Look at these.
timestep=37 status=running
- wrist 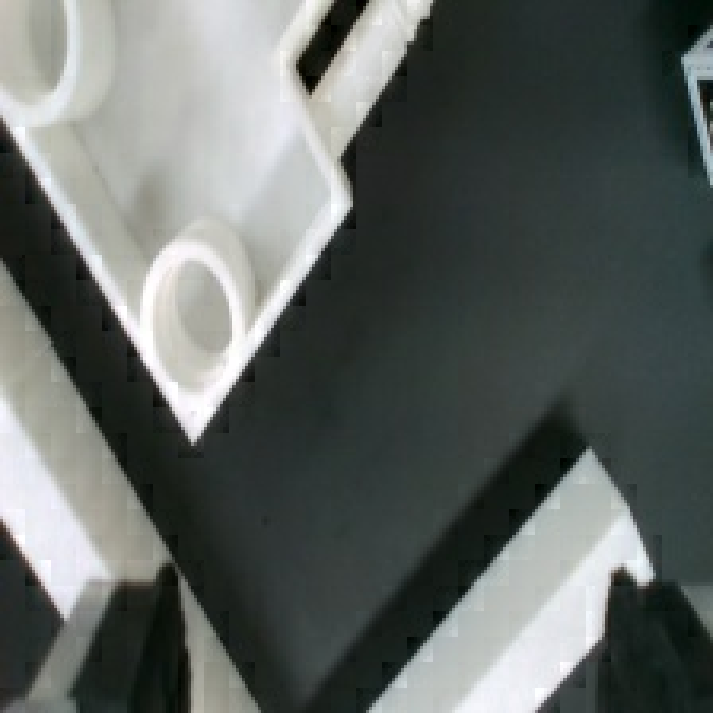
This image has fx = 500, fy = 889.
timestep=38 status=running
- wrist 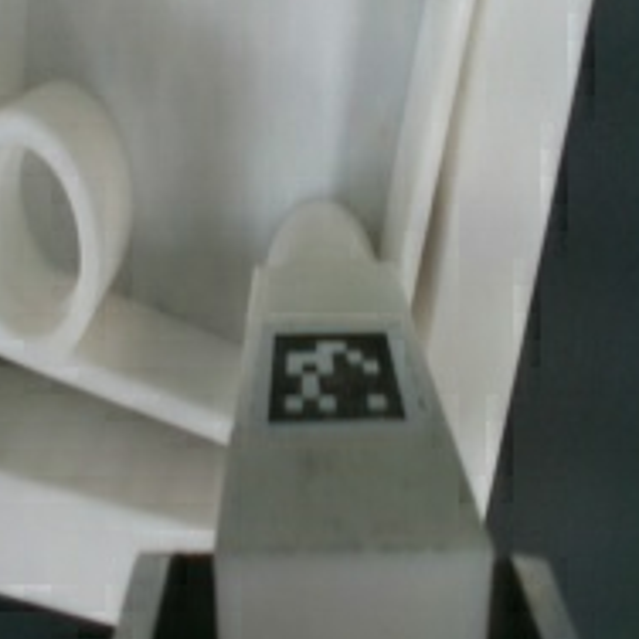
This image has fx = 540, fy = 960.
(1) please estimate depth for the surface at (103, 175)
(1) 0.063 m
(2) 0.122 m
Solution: (2)
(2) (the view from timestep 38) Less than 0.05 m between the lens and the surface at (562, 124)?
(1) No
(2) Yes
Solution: (1)
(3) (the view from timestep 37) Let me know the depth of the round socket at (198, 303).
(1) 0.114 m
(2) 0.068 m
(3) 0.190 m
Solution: (3)
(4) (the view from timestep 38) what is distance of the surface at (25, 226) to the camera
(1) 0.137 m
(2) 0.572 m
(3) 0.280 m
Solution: (1)
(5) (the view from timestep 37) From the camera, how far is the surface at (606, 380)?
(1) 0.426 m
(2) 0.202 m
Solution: (2)
